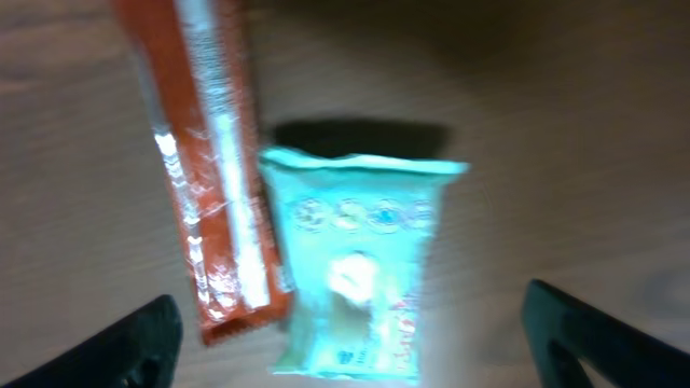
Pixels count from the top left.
Query: To slide the thin mint-green plastic packet at (356, 203) away from the shiny orange-red wrapper at (183, 31), which way do I push it, left or right, from the camera's view?
Result: right
Query: If this image were a map with north pointing down, which of the shiny orange-red wrapper at (183, 31) or the thin mint-green plastic packet at (356, 203) would lie further north?
Result: the thin mint-green plastic packet
Query: If a robot asked for the leftmost of the thin mint-green plastic packet at (356, 203) and the shiny orange-red wrapper at (183, 31) picked the thin mint-green plastic packet at (356, 203), did it make a mistake?
Result: yes
Query: If the picture were flipped upside down, would the thin mint-green plastic packet at (356, 203) be above the shiny orange-red wrapper at (183, 31)?
Result: yes
